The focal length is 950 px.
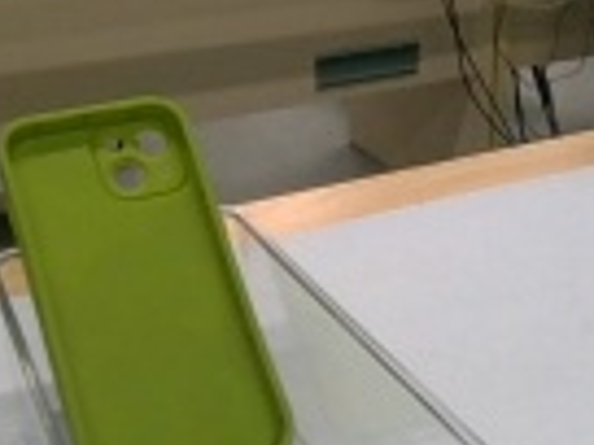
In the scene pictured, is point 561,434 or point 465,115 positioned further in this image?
point 465,115

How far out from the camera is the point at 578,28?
1890mm

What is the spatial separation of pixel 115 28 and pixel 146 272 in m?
1.237

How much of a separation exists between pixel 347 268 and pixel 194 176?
13.6 centimetres

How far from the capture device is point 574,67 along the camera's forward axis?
1.896 metres

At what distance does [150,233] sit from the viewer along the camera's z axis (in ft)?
1.190

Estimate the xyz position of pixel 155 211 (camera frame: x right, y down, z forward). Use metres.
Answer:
(-0.055, -0.004, 0.367)

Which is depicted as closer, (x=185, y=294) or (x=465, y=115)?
(x=185, y=294)

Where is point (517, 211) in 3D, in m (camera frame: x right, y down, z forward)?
(0.127, -0.007, 0.543)

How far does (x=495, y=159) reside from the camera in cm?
68.3

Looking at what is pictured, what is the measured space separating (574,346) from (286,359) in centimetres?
13.6

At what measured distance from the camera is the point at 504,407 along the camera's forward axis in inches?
14.84

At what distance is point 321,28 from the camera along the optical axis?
1.674m

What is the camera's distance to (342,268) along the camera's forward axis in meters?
0.486

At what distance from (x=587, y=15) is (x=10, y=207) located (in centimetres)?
173.6

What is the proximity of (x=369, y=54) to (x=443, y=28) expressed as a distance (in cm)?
15.7

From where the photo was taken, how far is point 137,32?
154.2 cm

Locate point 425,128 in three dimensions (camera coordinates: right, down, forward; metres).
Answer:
(0.285, -0.208, 2.078)

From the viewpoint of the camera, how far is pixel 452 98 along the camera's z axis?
76.86 inches

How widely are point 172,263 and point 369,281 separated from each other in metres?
0.142
